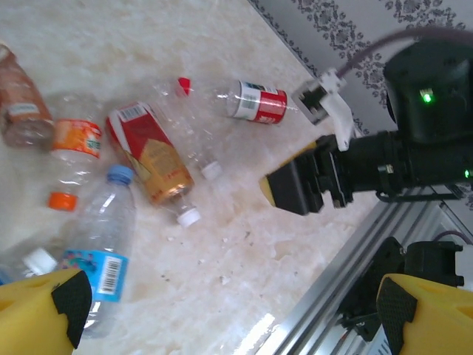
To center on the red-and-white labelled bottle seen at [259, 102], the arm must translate right.
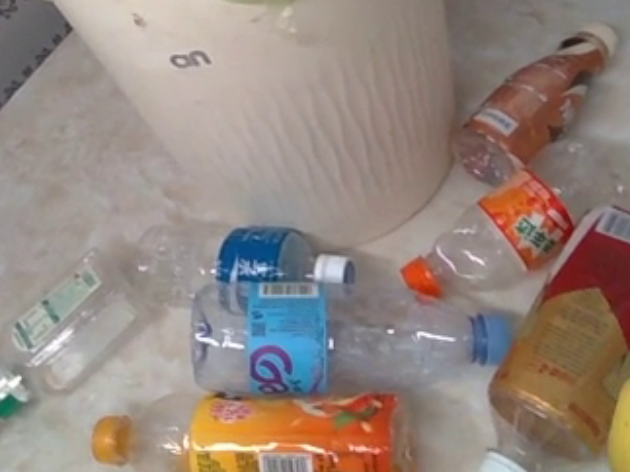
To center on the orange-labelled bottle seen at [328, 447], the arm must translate right.
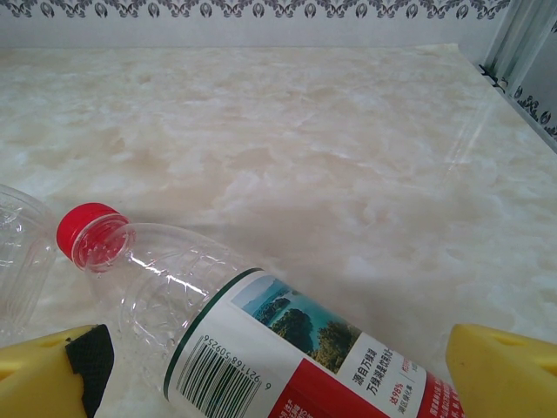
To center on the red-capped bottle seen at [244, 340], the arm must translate left.
